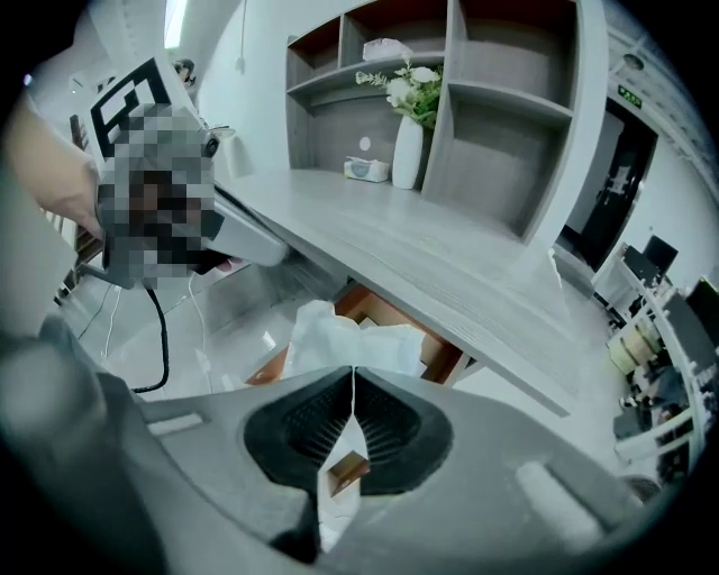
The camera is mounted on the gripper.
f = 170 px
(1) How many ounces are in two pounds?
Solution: 32 ounces
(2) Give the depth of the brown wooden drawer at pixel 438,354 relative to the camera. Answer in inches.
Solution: around 9.1 inches
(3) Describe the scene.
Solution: A gripper is working near a pale wooden desk with shelves, below which an open brown drawer has white material over it. A vase of flowers and a tissue box stand on the desk. Another handheld device with a black-and-white marker is on the left, and monitors and a dark doorway are on the right.
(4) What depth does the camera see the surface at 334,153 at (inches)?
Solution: around 23.5 inches
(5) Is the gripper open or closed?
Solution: Closed at the tips
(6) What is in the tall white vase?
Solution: Flowers
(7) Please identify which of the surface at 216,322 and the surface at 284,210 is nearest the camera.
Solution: the surface at 284,210
